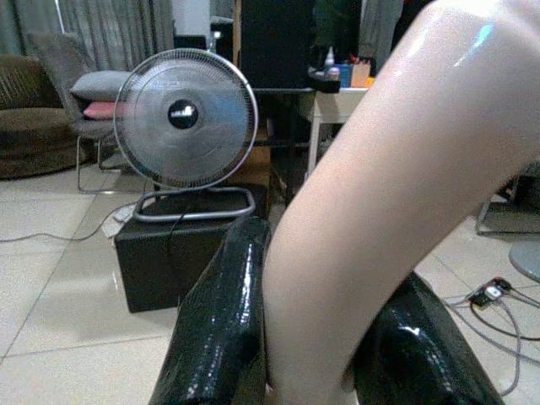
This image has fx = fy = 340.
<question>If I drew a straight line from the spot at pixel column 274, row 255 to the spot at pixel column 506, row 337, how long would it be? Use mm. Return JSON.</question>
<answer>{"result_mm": 1273}</answer>
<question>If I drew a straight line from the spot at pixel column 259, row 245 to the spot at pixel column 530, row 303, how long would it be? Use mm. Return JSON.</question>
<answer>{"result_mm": 1450}</answer>
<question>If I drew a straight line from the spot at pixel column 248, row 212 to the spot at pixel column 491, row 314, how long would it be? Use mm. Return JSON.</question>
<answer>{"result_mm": 860}</answer>
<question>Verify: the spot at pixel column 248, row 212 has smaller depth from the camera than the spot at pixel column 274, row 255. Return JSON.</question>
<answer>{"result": false}</answer>
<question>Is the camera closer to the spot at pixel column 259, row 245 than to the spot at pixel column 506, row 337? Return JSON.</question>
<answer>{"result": true}</answer>
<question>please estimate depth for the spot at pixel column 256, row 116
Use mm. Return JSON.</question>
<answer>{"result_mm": 1027}</answer>
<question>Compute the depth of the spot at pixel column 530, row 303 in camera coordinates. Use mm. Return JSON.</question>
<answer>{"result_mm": 1161}</answer>
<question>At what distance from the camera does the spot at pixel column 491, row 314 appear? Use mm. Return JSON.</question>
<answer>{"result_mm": 1107}</answer>
